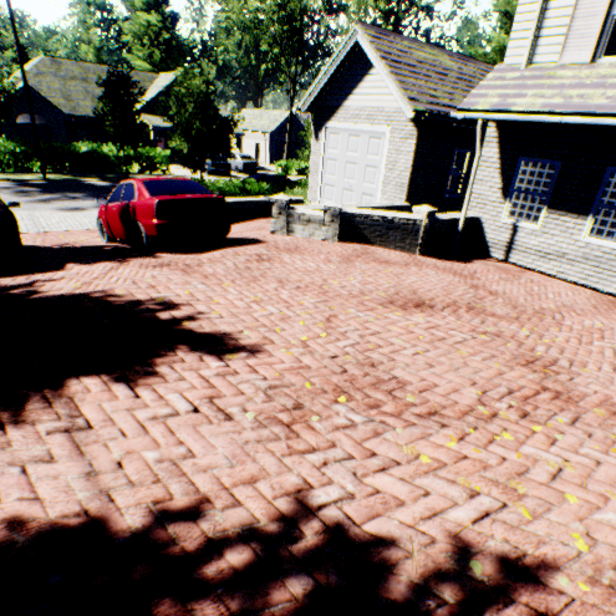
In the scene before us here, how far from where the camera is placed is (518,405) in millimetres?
4362

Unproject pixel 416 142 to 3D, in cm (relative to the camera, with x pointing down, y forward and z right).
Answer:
(-503, 1242, 334)

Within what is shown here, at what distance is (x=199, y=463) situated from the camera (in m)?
3.18

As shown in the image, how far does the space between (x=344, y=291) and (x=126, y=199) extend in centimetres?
596

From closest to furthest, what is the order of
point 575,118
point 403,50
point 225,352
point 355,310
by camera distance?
point 225,352 → point 355,310 → point 575,118 → point 403,50

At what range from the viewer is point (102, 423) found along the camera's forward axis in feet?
11.6

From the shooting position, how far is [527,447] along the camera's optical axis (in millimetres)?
3699

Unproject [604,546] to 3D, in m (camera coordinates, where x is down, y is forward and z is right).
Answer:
(1.77, 2.76, 2.19)

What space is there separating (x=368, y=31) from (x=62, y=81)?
3514 cm

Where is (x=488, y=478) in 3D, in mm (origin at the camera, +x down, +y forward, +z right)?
(1465, 3267, 1547)

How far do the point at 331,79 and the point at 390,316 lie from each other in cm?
1180

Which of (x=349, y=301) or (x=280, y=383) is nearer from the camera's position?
(x=280, y=383)

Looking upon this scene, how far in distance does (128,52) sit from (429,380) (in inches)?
3957

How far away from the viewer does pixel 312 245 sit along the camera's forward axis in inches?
380

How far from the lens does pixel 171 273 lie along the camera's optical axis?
23.7 ft

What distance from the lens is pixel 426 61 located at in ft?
45.2

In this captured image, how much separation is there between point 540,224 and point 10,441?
1090 centimetres

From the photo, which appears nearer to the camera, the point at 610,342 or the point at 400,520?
the point at 400,520

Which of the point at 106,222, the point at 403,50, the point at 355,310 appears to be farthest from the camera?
the point at 403,50

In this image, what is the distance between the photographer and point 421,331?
5.81 meters

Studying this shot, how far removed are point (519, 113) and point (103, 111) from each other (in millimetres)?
24620

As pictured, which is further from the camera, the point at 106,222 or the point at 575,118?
the point at 106,222

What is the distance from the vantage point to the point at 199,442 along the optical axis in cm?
340
